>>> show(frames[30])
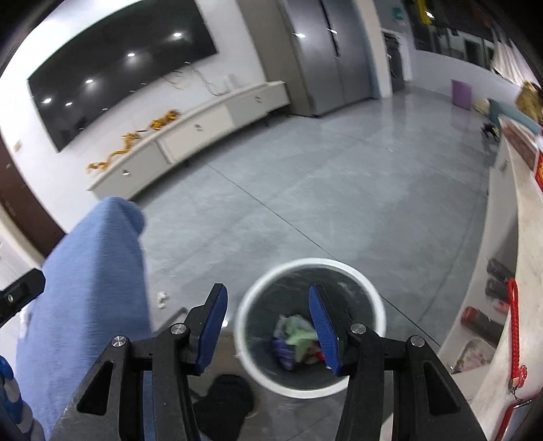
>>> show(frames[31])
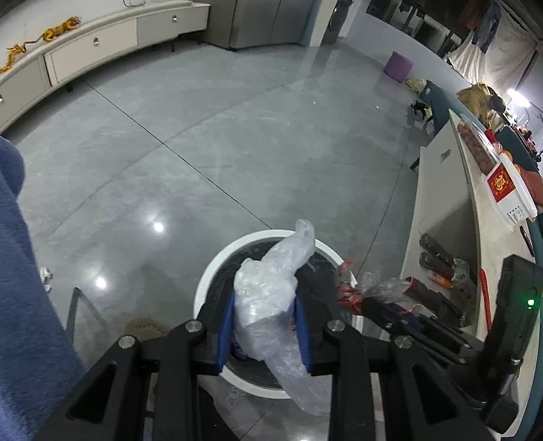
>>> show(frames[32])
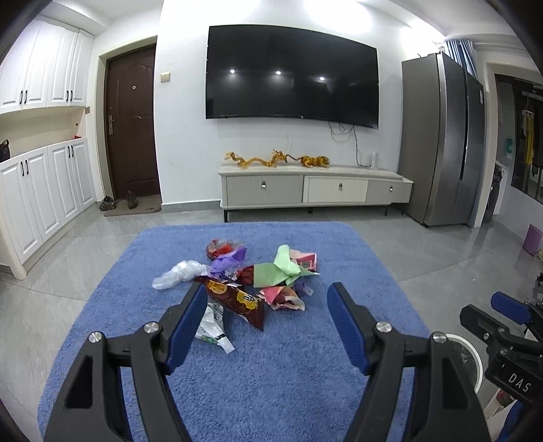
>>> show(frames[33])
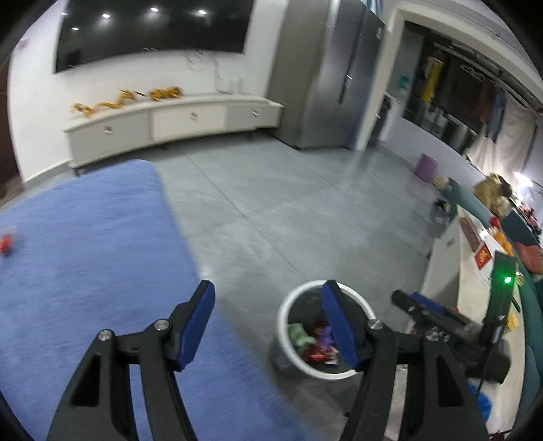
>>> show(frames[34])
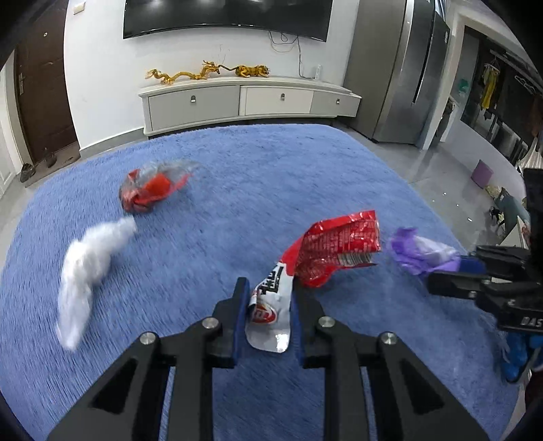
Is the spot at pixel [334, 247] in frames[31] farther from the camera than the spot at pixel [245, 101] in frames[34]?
No.
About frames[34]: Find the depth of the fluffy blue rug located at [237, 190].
19.9 cm.
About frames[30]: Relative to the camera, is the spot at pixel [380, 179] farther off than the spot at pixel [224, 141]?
No.
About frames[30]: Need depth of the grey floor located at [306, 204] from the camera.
88.1 cm.
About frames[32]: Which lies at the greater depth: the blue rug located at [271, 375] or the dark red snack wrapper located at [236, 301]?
The dark red snack wrapper.
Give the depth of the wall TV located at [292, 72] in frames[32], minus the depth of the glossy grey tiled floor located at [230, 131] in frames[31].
57.8 cm.
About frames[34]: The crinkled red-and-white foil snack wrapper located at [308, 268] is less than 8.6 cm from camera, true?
No.
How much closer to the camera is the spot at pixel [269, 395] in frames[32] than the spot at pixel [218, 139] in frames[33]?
152.4 cm.
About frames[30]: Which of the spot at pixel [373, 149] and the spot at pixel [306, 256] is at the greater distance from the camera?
The spot at pixel [373, 149].
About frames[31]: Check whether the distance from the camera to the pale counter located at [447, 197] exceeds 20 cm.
Yes.
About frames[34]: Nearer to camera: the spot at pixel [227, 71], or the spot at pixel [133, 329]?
The spot at pixel [133, 329].
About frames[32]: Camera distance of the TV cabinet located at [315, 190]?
162.5 cm.
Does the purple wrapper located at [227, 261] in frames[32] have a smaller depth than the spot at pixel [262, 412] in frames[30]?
Yes.
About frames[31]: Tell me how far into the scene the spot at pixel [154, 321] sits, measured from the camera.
43.7 cm.
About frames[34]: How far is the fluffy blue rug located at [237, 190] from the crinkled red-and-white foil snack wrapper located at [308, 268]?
11.4 cm.
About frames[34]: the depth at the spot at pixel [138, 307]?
11.3 cm.
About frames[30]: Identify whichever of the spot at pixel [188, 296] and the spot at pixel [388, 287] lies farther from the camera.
The spot at pixel [188, 296].
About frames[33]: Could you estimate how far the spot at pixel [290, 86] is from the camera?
157.1 cm.
